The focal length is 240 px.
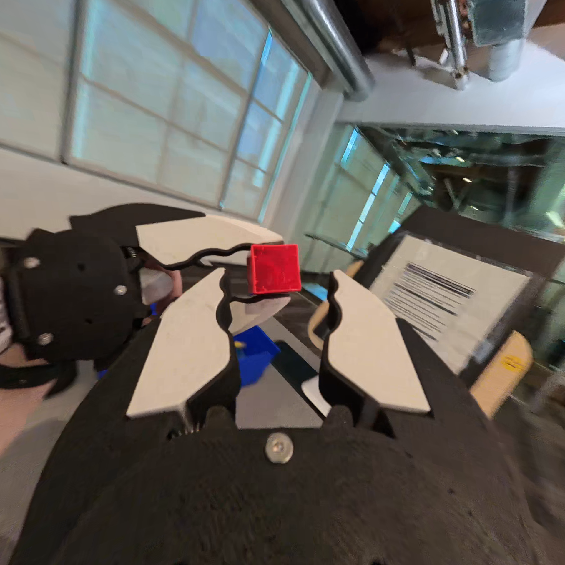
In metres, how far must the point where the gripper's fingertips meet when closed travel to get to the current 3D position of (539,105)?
3.102

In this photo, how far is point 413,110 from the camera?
257.5 centimetres

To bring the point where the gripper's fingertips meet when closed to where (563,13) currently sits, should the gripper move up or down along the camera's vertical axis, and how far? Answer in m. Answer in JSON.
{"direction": "up", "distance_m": 2.130}

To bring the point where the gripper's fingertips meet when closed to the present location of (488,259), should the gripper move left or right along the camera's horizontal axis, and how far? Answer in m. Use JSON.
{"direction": "right", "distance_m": 0.363}

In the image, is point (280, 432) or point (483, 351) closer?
point (280, 432)

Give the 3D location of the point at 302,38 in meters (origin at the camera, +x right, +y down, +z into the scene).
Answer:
(0.234, -2.874, 2.787)

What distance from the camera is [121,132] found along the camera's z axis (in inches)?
86.77

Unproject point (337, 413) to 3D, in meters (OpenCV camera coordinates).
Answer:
(0.014, 0.033, 0.059)

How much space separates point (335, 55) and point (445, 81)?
44.81 inches

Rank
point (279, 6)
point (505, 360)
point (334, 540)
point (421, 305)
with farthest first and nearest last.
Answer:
point (279, 6)
point (421, 305)
point (505, 360)
point (334, 540)

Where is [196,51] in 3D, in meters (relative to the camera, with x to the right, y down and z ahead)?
(-0.834, -2.235, 2.289)

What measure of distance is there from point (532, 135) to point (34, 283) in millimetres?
4003

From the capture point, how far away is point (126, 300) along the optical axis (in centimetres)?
13.5

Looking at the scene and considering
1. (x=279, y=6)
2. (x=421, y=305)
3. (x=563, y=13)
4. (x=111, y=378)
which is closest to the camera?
(x=111, y=378)

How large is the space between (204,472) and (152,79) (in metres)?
3.098

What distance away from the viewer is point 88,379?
40.3 cm

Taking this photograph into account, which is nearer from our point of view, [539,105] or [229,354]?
[229,354]

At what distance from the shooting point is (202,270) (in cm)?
305.7

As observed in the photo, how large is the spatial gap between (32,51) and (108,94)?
0.452m

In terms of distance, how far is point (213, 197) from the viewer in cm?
305.3

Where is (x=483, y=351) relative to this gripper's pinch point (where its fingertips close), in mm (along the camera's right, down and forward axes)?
(331, 120, 244)

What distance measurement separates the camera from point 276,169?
11.364ft

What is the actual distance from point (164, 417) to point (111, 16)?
3.078m

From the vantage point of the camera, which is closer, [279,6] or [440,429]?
[440,429]

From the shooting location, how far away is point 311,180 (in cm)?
332.7

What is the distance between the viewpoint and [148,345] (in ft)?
0.262

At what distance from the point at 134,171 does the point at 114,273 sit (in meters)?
2.884
